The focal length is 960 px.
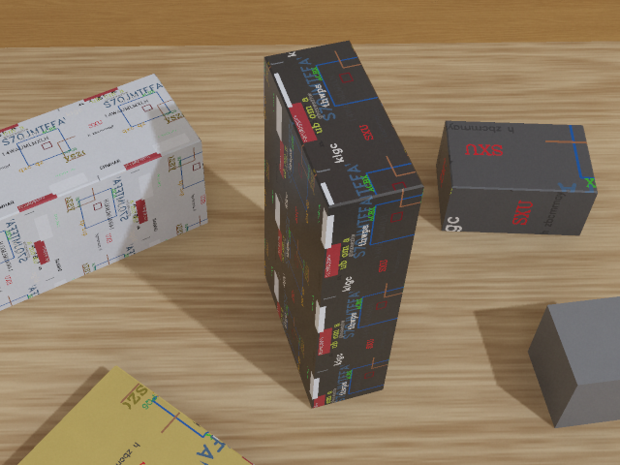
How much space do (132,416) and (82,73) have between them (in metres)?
0.274

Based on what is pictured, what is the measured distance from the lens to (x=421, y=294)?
550 mm

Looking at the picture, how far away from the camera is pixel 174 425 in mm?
477

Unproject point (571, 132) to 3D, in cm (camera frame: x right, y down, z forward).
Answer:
(15.5, -6.0, 57.6)

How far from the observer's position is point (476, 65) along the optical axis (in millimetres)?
670

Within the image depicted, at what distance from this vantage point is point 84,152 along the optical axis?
0.509 metres

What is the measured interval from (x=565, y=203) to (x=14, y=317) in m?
0.320

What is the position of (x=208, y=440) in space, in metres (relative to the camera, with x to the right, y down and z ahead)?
(-0.050, 0.103, 0.473)

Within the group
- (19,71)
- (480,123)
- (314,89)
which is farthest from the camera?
(19,71)

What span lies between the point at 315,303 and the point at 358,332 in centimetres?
3.3

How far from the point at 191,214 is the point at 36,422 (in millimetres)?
148

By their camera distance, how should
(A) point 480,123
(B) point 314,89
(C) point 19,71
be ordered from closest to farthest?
(B) point 314,89
(A) point 480,123
(C) point 19,71

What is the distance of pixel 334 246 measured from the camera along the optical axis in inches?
15.44

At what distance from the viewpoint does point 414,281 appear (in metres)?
0.556

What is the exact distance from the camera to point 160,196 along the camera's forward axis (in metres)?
0.534

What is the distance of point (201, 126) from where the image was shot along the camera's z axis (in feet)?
2.051

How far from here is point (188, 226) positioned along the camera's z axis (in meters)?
0.567

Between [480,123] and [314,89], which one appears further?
[480,123]

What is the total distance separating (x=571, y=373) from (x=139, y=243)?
9.81 inches

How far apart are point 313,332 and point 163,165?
133mm

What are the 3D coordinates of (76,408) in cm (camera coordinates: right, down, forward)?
(-11.8, 8.9, 48.1)
